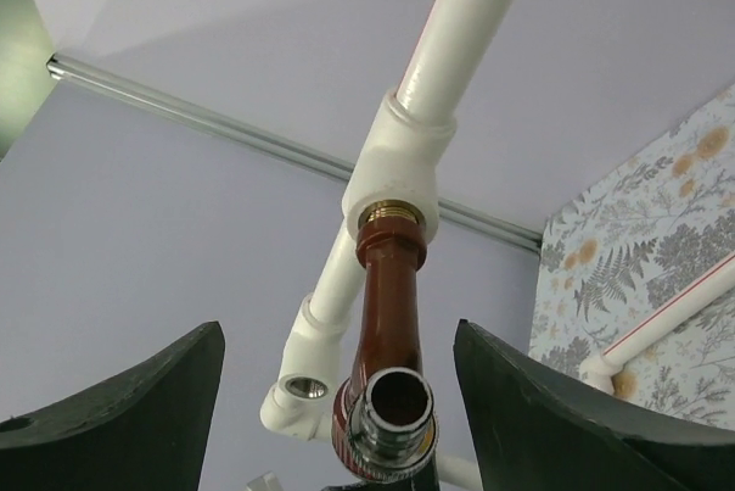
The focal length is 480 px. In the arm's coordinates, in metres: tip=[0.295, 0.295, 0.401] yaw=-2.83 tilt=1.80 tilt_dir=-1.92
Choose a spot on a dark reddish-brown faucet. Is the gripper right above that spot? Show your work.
Dark reddish-brown faucet: at (390, 316)
Going straight down, the gripper lands at: (365, 345)
Error right in the image ≈ 0.012 m
Error up in the image ≈ 0.004 m
Image right, in the arm's axes = (cos(yaw), sin(yaw)) = (cos(-2.83), sin(-2.83)) = (-0.952, -0.307)
Image up, in the arm's axes = (-sin(yaw), cos(yaw)) = (0.307, -0.952)
Move = error right × image right + error up × image up = 0.012 × (-0.952, -0.307) + 0.004 × (0.307, -0.952) = (-0.010, -0.007) m
New position = tip + move = (0.295, 0.295) + (-0.010, -0.007) = (0.285, 0.288) m
Distance to move = √((-0.010)² + (-0.007)²) = 0.012 m
Lined up (within 0.02 m)? 0.012 < 0.02, so yes
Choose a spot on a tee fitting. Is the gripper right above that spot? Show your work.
Tee fitting: at (402, 156)
Going straight down, the gripper lands at: (365, 345)
Error right in the image ≈ 0.063 m
Error up in the image ≈ 0.052 m
Image right, in the arm's axes = (cos(yaw), sin(yaw)) = (cos(-2.83), sin(-2.83)) = (-0.952, -0.307)
Image up, in the arm's axes = (-sin(yaw), cos(yaw)) = (0.307, -0.952)
Move = error right × image right + error up × image up = 0.063 × (-0.952, -0.307) + 0.052 × (0.307, -0.952) = (-0.044, -0.069) m
New position = tip + move = (0.295, 0.295) + (-0.044, -0.069) = (0.251, 0.226) m
Distance to move = √((-0.044)² + (-0.069)²) = 0.082 m
Lined up (within 0.02 m)? 0.082 ≥ 0.02, so no
